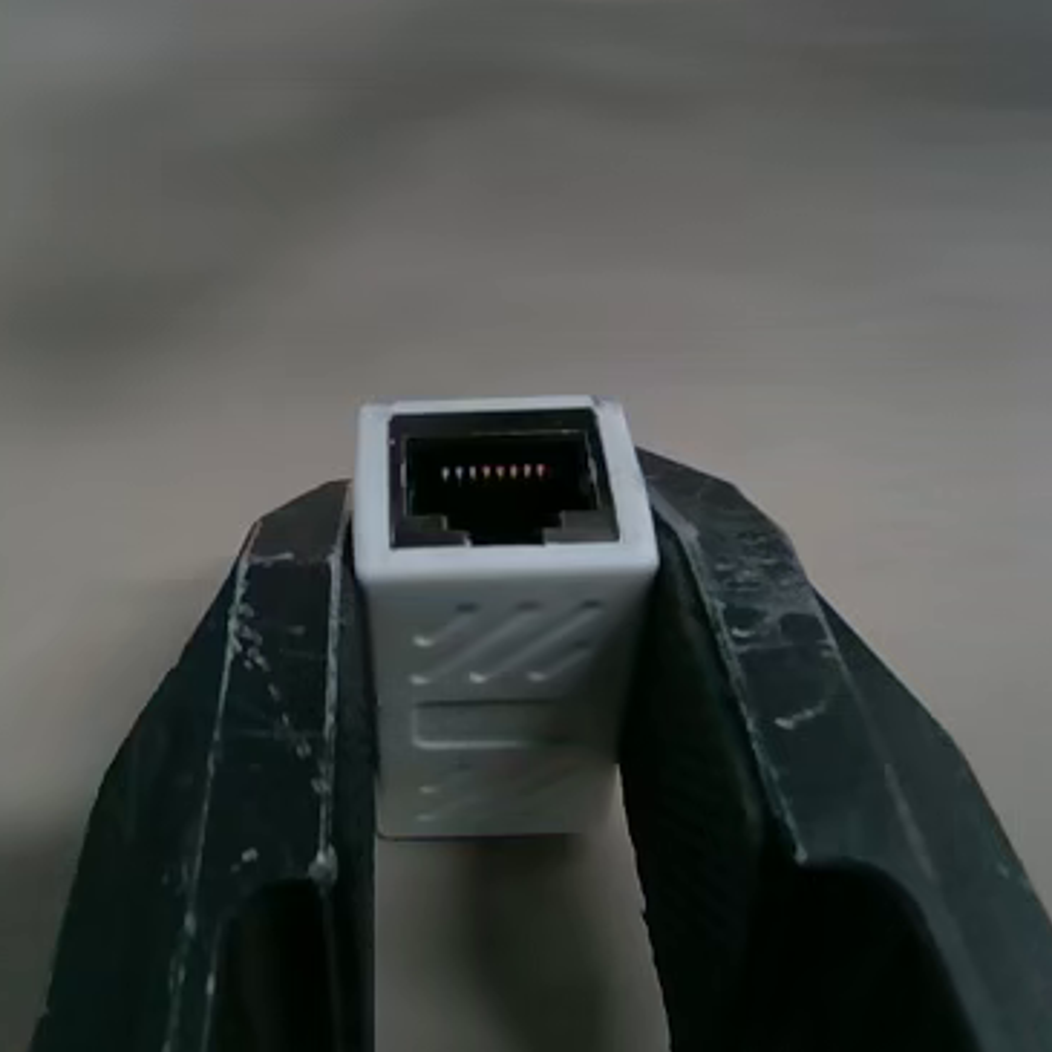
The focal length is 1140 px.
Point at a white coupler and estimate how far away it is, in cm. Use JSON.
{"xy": [494, 618], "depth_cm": 7.9}
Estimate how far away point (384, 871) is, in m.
0.092
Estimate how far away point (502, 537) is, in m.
0.085
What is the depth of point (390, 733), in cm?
8.7
